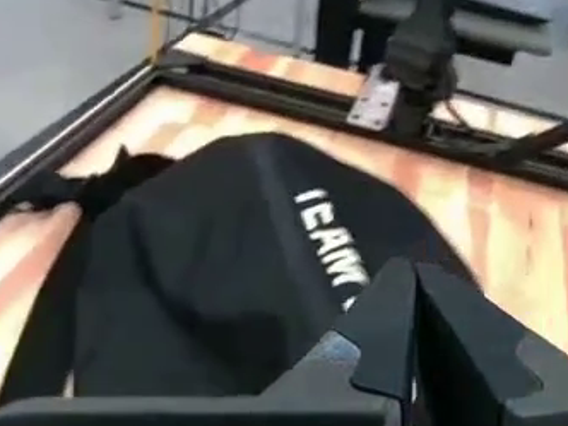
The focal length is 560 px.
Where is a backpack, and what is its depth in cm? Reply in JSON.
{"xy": [207, 271], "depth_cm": 41.1}
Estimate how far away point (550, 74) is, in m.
3.367
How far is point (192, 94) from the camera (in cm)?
80.7
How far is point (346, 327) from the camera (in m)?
0.075
